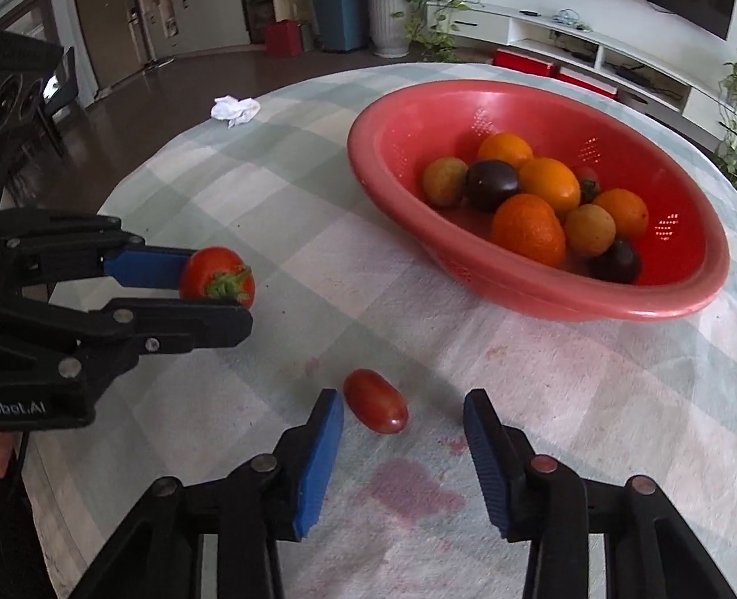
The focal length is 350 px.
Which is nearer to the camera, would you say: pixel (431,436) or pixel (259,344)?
Between pixel (431,436) and pixel (259,344), the lens is nearest to pixel (431,436).

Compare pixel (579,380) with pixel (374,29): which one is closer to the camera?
From the camera's viewpoint, the closer of pixel (579,380) and pixel (374,29) is pixel (579,380).

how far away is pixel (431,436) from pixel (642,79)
Pixel (431,436) lies at a distance from pixel (642,79) of about 211.3 cm.

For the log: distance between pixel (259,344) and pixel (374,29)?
The estimated distance from pixel (374,29) to pixel (259,344) is 237.8 cm.

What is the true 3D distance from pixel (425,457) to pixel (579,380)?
The Euclidean distance from pixel (425,457) to pixel (579,380) measures 7.5 cm.

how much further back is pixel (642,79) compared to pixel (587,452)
The range offset of pixel (642,79) beyond pixel (587,452) is 101.6 cm.

